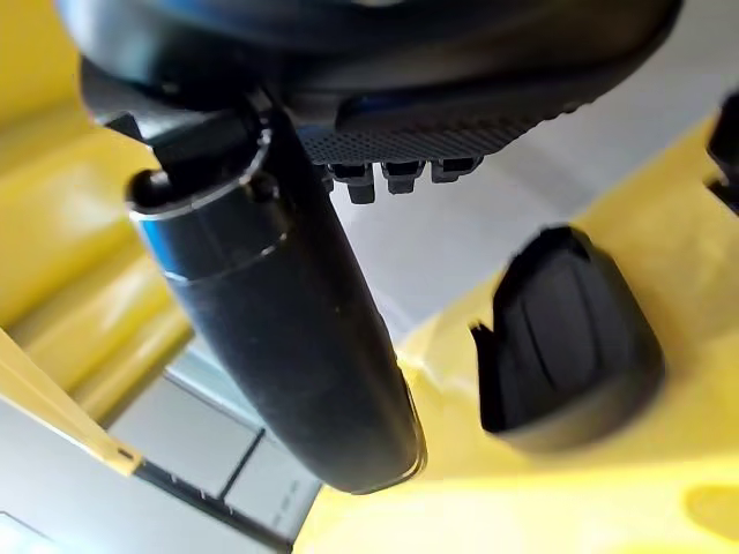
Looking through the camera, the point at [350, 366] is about 0.065 m away.
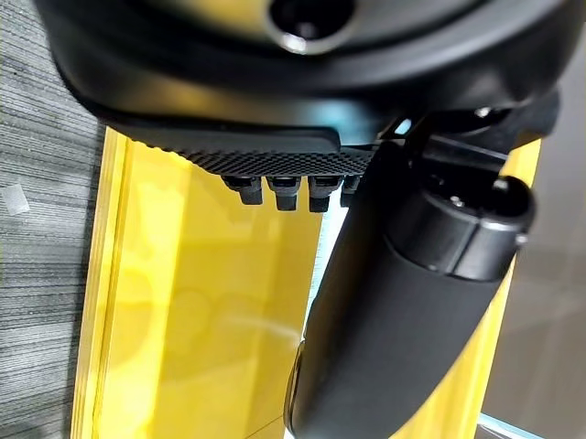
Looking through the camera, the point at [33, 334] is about 0.450 m away.
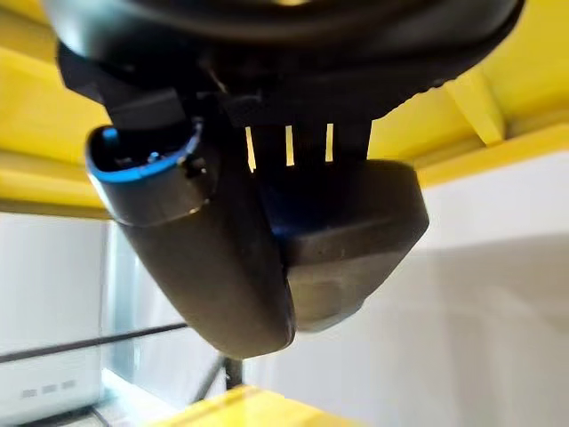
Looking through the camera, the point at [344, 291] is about 0.101 m away.
